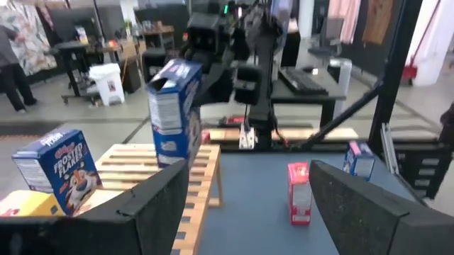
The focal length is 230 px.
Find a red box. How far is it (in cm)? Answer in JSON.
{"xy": [300, 191], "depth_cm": 46.1}
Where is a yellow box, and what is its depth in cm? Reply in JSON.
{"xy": [25, 202], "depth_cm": 19.2}
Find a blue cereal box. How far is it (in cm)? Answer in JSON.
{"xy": [54, 162], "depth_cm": 28.9}
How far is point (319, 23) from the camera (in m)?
4.822
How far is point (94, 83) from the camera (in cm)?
409.5
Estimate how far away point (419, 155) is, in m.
0.719
